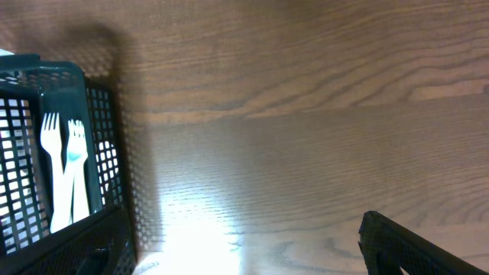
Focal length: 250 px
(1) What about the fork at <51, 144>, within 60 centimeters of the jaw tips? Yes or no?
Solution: Yes
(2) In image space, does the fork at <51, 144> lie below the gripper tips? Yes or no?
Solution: No
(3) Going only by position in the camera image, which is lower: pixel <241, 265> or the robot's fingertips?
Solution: Pixel <241, 265>
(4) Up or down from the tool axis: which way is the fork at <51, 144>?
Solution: Down
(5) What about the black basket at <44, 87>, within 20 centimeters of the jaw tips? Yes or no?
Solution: No
